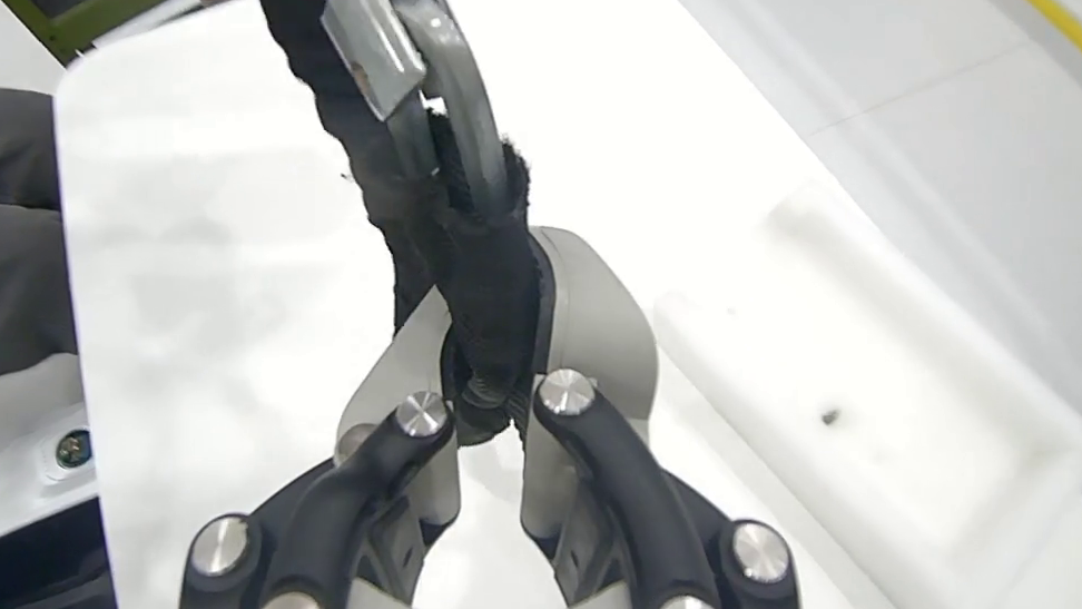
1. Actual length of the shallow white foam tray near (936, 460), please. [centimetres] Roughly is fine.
25
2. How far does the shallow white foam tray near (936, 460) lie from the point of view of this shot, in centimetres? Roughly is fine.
33
